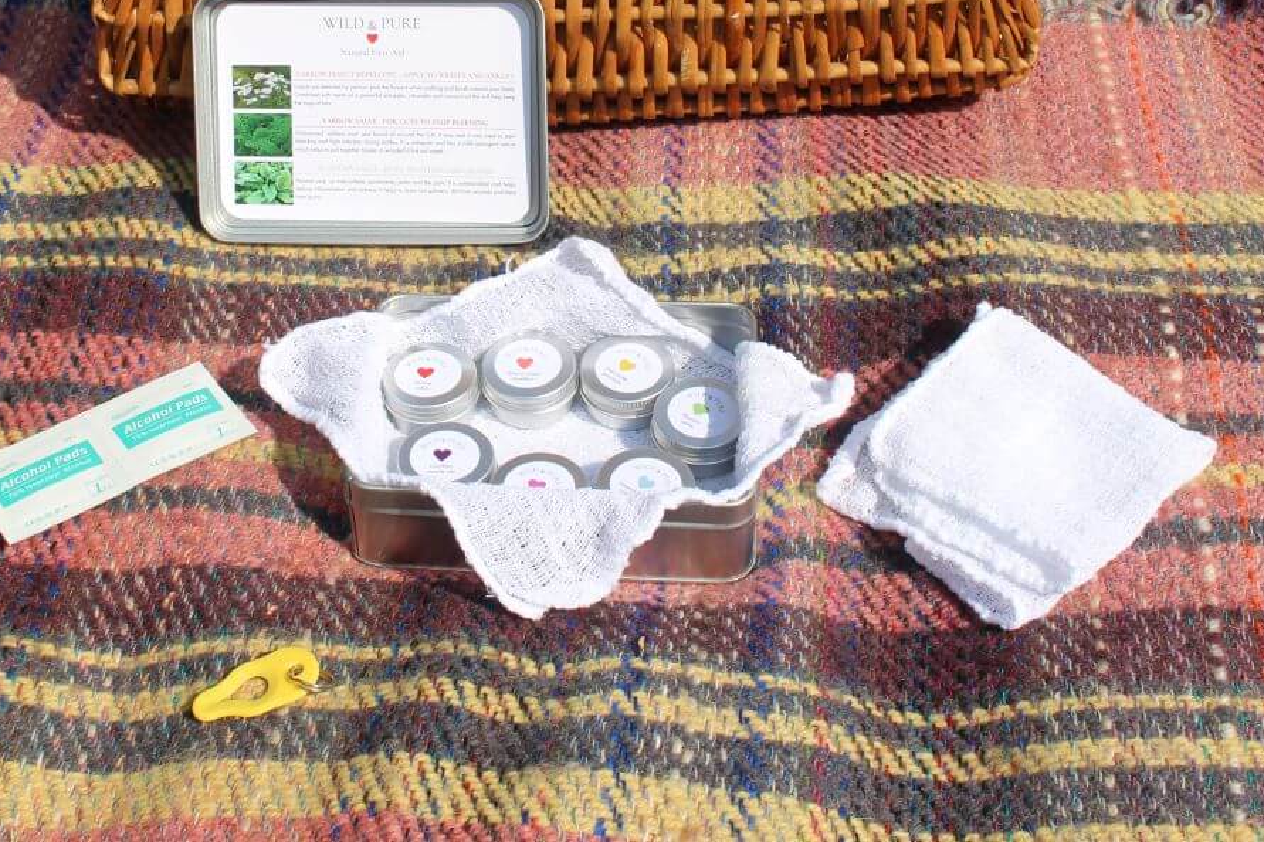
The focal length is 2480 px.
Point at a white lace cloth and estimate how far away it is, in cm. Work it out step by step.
Position in the image: (541, 519)
Opposite edges: (268, 396), (834, 417)
Span in pixels = √((834 − 268)² + (417 − 396)²) = 566 px
True span ≈ 21.6 cm
Distance = focal length × true span ÷ span in pixels = 2480 × 21.6 ÷ 566 = 94.6 cm
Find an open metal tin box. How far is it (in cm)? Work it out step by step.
Position in the image: (654, 560)
Opposite edges: (352, 518), (752, 492)
Span in pixels = √((752 − 352)² + (518 − 492)²) = 401 px
True span ≈ 14.9 cm
Distance = focal length × true span ÷ span in pixels = 2480 × 14.9 ÷ 401 = 92.1 cm
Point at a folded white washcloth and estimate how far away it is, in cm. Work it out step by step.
Position in the image: (1012, 468)
Opposite edges: (824, 476), (1212, 459)
Span in pixels = √((1212 − 824)² + (476 − 459)²) = 388 px
True span ≈ 14.8 cm
Distance = focal length × true span ÷ span in pixels = 2480 × 14.8 ÷ 388 = 94.6 cm
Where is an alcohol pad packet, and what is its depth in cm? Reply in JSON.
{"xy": [105, 451], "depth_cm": 98.2}
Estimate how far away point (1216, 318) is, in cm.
102.1
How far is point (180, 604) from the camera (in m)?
0.930
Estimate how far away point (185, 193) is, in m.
1.109
